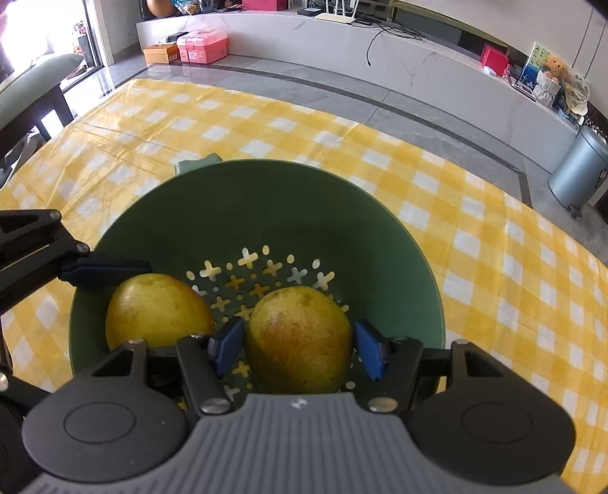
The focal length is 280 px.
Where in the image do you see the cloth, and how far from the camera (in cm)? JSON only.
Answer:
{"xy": [494, 247], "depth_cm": 25.0}

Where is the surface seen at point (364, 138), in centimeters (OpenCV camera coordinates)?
(7.9, -14.6, 32.5)

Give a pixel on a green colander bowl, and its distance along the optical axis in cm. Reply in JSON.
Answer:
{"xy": [243, 198], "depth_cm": 19.0}

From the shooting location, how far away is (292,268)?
225 mm

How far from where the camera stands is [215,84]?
48.31 inches

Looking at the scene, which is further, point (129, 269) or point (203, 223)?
point (203, 223)

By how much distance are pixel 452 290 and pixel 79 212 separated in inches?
15.44

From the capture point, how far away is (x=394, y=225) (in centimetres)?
15.6

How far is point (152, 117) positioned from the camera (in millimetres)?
344

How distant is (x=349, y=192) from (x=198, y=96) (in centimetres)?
34.8

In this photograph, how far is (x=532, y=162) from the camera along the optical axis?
1066 millimetres

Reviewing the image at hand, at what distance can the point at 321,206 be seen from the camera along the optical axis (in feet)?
0.604

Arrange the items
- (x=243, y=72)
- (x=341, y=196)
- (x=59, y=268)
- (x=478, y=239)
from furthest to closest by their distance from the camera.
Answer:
1. (x=243, y=72)
2. (x=478, y=239)
3. (x=341, y=196)
4. (x=59, y=268)

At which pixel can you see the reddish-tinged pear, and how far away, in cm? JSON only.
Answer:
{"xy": [296, 338], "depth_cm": 12.3}

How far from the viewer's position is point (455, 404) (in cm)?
5.3

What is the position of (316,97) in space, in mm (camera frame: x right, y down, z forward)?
(74, -716, 1148)

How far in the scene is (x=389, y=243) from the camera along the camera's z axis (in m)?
0.161

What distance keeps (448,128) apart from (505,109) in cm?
34.9

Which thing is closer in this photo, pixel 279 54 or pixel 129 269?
pixel 129 269

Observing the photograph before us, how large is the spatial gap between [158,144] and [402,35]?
1.386 metres
